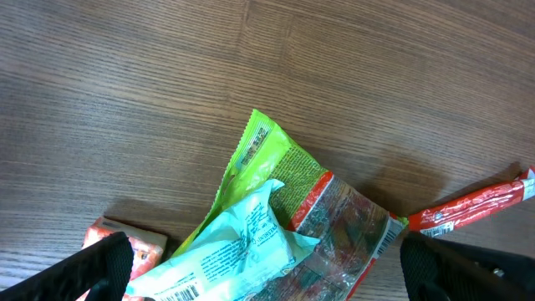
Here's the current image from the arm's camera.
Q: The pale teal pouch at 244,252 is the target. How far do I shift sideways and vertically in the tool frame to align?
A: left by 15 mm, then down by 66 mm
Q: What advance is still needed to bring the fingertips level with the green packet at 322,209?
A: approximately 107 mm
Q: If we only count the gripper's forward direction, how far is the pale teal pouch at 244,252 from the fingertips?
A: approximately 61 mm
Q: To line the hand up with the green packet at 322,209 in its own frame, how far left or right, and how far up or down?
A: right by 45 mm, then down by 68 mm
